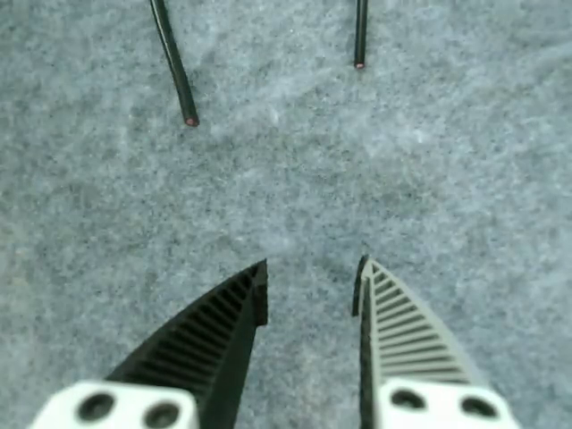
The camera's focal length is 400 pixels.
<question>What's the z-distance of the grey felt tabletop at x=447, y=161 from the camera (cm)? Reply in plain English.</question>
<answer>Its depth is about 13 cm.</answer>
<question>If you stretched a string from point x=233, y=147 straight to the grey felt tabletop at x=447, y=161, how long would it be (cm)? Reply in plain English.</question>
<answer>About 7 cm apart.</answer>
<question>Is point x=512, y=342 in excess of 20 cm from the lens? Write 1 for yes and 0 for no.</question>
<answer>0</answer>
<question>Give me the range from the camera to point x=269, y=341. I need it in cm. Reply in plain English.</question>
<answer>Looks like 13 cm.</answer>
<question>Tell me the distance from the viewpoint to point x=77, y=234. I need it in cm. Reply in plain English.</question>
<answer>Depth: 15 cm.</answer>
